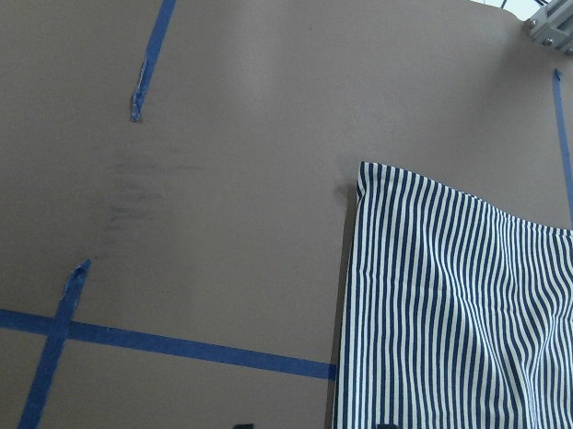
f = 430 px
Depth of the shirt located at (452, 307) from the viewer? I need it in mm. The shirt located at (452, 307) sits about 316 mm away.
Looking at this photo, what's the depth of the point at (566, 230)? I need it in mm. Looks like 389 mm.
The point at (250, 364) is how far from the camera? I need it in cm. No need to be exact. 27 cm or so.
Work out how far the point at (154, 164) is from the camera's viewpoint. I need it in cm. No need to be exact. The point at (154, 164) sits about 30 cm away.
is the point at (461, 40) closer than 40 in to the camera Yes.
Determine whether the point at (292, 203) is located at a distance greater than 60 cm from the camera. No.
